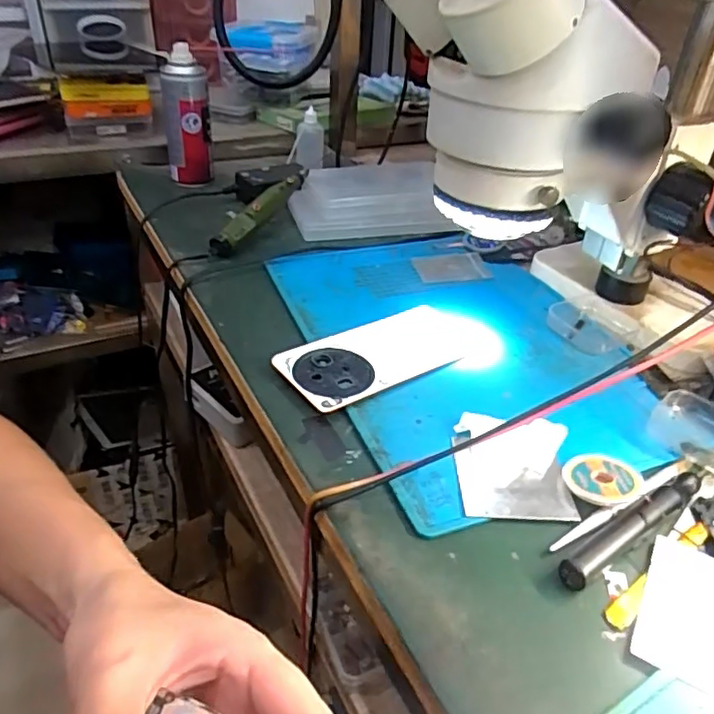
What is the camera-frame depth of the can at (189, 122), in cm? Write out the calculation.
Opposite edges: (181, 41), (190, 185)
Physical size across the view ~ 17.3 cm
Size in pixels = sqrt((190 - 181)**2 + (185 - 41)**2) = 144 px
Focal length ~ 600 px
Depth = focal length * physical size / size in pixels = 600 * 17.3 / 144 = 72.1 cm
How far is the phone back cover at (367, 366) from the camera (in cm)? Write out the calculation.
Opposite edges: (290, 384), (460, 329)
Physical size across the view ~ 13.9 cm
Size in pixels = sqrt((460 - 290)**2 + (384 - 329)**2) = 179 px
Depth = focal length * physical size / size in pixels = 600 * 13.9 / 179 = 46.6 cm
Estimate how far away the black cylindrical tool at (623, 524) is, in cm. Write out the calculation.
Opposite edges: (559, 576), (705, 476)
Physical size across the view ~ 10.2 cm
Size in pixels = sqrt((705 - 559)**2 + (576 - 476)**2) = 177 px
Depth = focal length * physical size / size in pixels = 600 * 10.2 / 177 = 34.6 cm
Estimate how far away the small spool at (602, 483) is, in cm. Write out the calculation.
Opposite edges: (562, 467), (641, 492)
Physical size across the view ~ 5.1 cm
Size in pixels = sqrt((641 - 562)**2 + (492 - 467)**2) = 83 px
Depth = focal length * physical size / size in pixels = 600 * 5.1 / 83 = 36.9 cm
